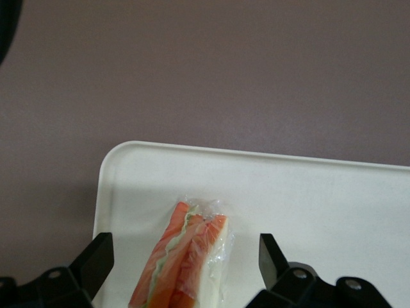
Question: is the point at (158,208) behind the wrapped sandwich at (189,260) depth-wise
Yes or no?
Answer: Yes.

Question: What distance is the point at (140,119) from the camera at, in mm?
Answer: 258 mm.

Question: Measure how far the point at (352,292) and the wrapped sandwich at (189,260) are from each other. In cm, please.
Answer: 11.3 cm.

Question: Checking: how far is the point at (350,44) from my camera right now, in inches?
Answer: 10.4 in.

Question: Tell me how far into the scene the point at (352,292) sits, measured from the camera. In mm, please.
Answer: 91 mm.

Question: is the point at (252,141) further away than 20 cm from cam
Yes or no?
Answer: Yes.

